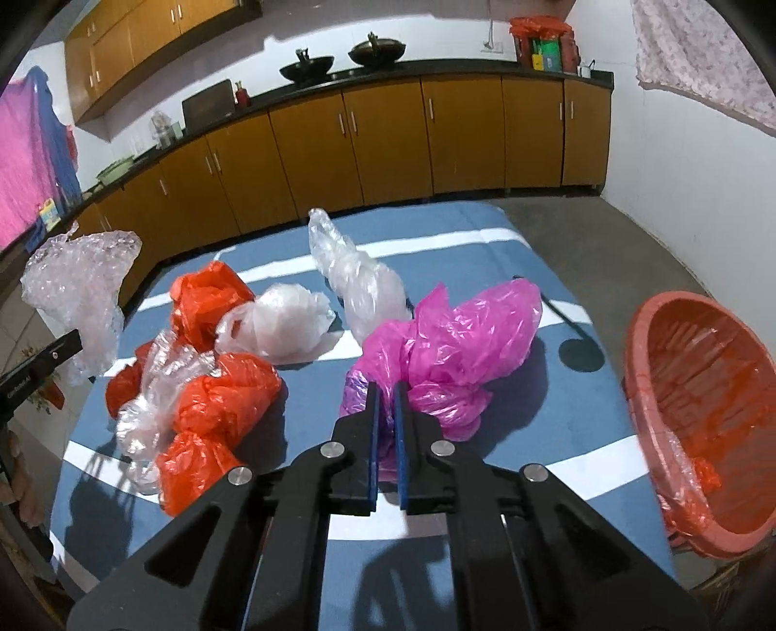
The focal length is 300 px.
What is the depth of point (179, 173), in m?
1.257
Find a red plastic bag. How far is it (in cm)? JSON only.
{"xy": [203, 296], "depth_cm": 20.3}
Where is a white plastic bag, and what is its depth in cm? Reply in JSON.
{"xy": [370, 290], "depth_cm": 17.9}
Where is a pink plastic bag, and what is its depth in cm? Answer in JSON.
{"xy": [448, 351], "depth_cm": 12.3}
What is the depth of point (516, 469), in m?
0.139
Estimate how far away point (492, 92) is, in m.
1.112
